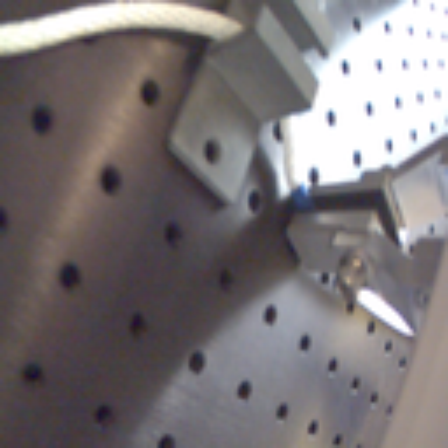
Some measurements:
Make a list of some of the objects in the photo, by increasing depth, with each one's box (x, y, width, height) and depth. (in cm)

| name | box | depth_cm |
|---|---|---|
| white rope | [0, 4, 242, 52] | 8.8 |
| gray metal bracket | [168, 0, 161, 203] | 11.6 |

